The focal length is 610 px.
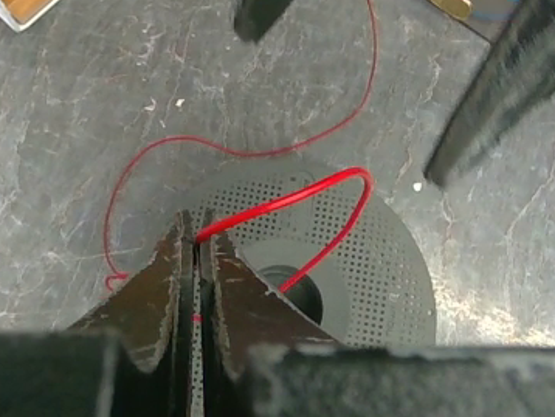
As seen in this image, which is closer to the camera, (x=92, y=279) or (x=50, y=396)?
(x=50, y=396)

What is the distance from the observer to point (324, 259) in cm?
41.6

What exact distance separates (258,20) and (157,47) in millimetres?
364

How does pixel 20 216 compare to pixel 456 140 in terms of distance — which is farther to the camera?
pixel 20 216

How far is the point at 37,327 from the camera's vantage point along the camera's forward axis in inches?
18.09

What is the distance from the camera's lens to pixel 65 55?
19.85 inches

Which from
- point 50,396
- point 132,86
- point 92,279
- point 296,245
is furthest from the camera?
point 132,86

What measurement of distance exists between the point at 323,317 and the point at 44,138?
0.270 m

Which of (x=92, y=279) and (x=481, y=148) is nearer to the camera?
(x=481, y=148)

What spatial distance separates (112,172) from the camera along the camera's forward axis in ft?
1.594

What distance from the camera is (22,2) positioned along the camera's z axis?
1.637 feet

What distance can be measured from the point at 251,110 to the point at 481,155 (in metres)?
0.374

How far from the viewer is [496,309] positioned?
1.583 feet

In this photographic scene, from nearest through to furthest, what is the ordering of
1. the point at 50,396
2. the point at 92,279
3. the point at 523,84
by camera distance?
1. the point at 50,396
2. the point at 523,84
3. the point at 92,279

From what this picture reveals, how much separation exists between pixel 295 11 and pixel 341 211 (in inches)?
7.97

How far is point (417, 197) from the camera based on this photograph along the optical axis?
49.6 cm

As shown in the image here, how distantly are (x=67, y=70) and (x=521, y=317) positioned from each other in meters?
0.412

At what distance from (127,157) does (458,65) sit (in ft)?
0.940

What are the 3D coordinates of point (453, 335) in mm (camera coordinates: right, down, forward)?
(128, 93, 477)

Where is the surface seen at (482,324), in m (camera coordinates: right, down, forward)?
(0.150, 0.085, 0.479)

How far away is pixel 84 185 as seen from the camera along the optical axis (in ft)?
1.583

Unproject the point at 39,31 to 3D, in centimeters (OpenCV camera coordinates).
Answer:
(-21.1, -15.6, 50.7)

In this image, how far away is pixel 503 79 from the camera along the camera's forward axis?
0.410 feet
